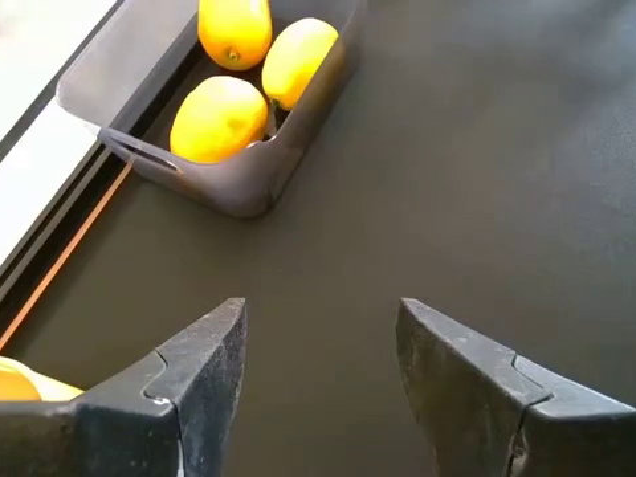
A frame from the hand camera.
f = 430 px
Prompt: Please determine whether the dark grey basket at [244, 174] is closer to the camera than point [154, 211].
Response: Yes.

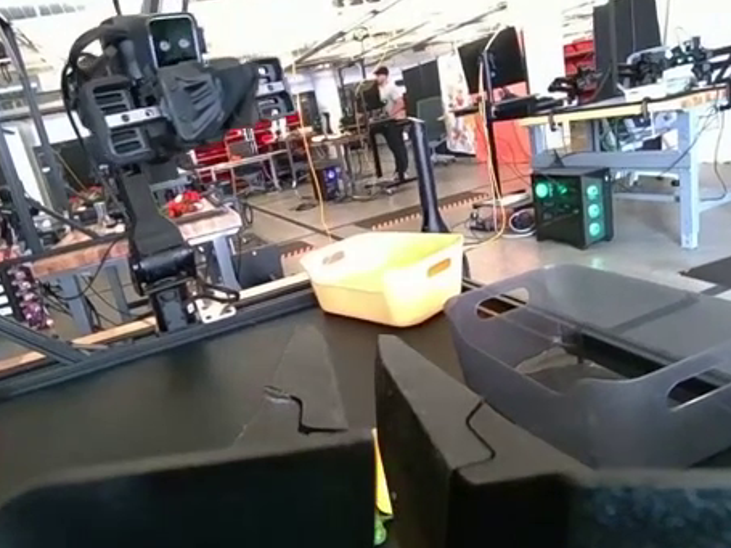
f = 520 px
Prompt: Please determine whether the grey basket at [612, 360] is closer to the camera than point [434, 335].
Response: Yes.

